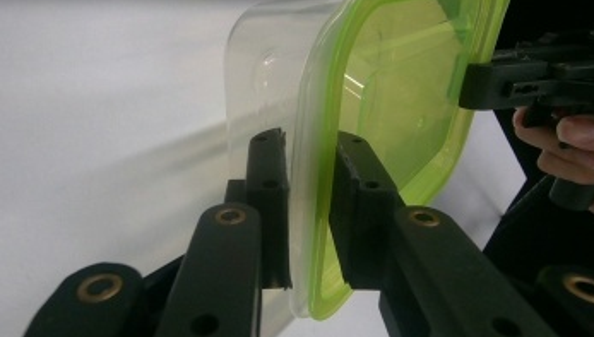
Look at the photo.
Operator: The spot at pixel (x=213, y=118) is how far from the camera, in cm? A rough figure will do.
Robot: 18
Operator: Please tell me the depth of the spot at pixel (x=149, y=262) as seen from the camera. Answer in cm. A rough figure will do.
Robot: 14
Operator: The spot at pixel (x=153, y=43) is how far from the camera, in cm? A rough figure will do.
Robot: 17
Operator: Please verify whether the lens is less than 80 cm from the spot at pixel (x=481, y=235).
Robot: Yes
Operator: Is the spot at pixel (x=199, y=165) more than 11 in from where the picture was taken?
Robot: No
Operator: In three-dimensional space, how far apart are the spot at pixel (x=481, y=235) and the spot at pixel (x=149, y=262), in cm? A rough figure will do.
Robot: 32
